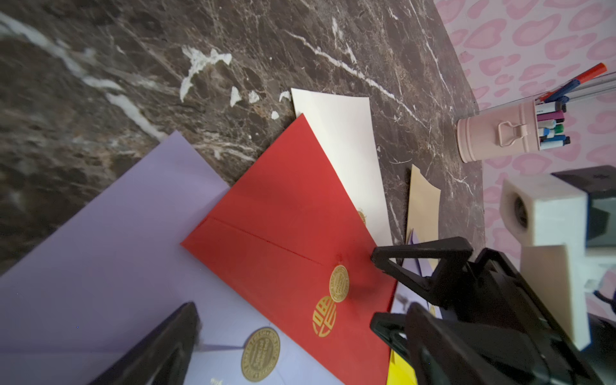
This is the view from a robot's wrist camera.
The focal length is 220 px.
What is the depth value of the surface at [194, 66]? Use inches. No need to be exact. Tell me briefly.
4 inches from the camera.
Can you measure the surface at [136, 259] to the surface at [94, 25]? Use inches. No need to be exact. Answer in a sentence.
The distance is about 4 inches.
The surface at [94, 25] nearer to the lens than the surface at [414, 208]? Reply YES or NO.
YES
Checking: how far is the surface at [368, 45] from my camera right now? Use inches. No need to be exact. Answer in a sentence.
That's 9 inches.
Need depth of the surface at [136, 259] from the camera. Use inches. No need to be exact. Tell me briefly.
Approximately 4 inches.
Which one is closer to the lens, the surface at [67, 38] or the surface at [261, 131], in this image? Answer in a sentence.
I'd say the surface at [67, 38].
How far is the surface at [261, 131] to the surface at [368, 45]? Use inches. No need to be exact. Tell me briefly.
Straight line: 7 inches.
